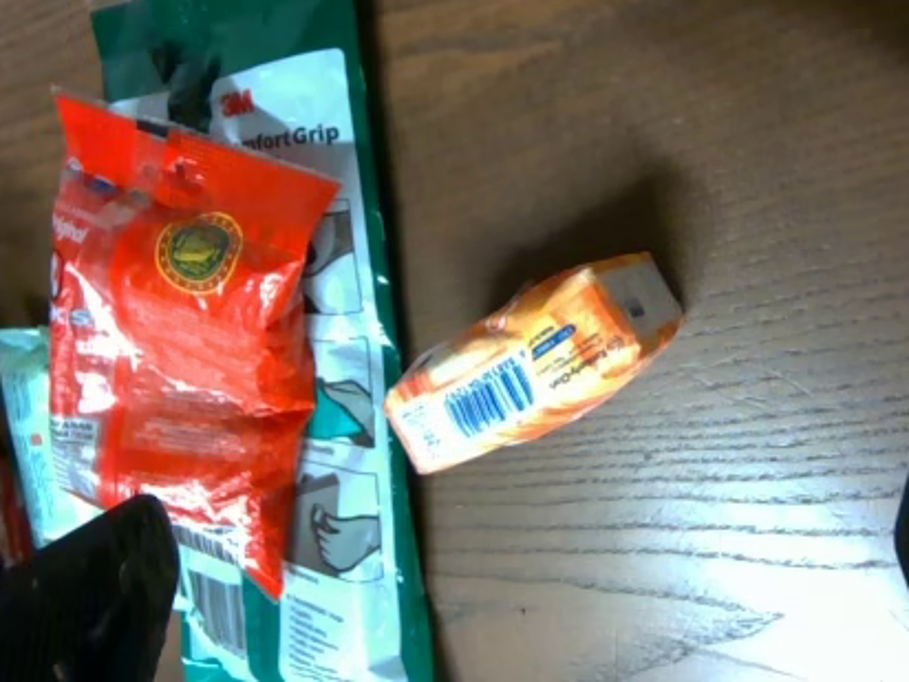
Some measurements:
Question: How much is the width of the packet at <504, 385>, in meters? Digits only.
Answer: 0.032

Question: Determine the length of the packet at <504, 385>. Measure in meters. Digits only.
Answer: 0.082

